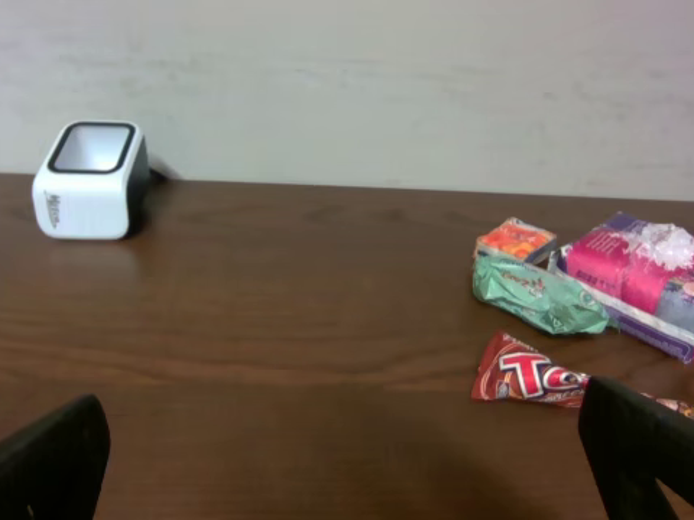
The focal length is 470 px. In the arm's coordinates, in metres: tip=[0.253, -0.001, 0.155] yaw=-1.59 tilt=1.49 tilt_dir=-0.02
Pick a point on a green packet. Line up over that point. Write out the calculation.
Green packet: at (547, 298)
Spot straight below the gripper: below the picture
Error right in the picture ≈ 0.178 m
Error up in the picture ≈ 0.250 m
Picture right, in the arm's axes = (cos(yaw), sin(yaw)) = (cos(-1.59), sin(-1.59)) = (-0.019, -1.000)
Picture up, in the arm's axes = (-sin(yaw), cos(yaw)) = (1.000, -0.019)
Move = error right * picture right + error up * picture up = 0.178 * (-0.019, -1.000) + 0.250 * (1.000, -0.019) = (0.247, -0.183) m
Target = tip + move = (0.253, -0.001) + (0.247, -0.183) = (0.500, -0.184) m
Length of the move = sqrt(0.247^2 + (-0.183)^2) = 0.307 m
Lined up already (within 0.02 m)? 0.307 >= 0.02, so no
